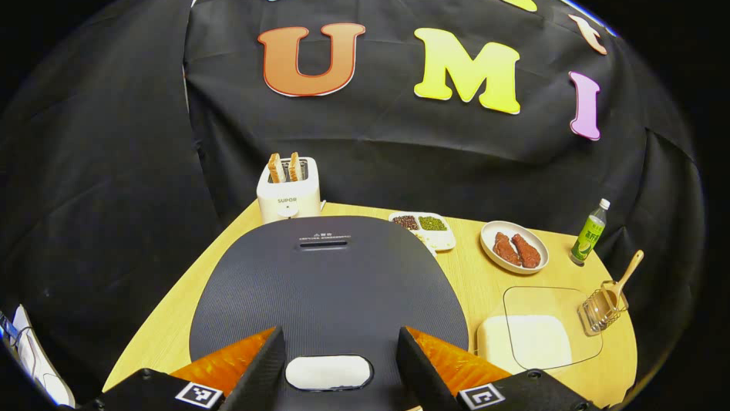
Need depth of the white button at pixel (x=328, y=372) from the camera. Roughly is fine. Don't use digits.
eleven centimetres

how far away is the dark rice cooker at pixel (x=321, y=292) from the camera in this shot
Roughly is fine. Don't use digits.
seventeen centimetres

Does the white toaster at pixel (x=287, y=188) sit beyond the 61 centimetres mark from the camera? (Y/N)
N

Work out how far the point at (x=387, y=195) is from the camera's viewpoint. Roughly is fine. Don't use digits.
seventy-two centimetres

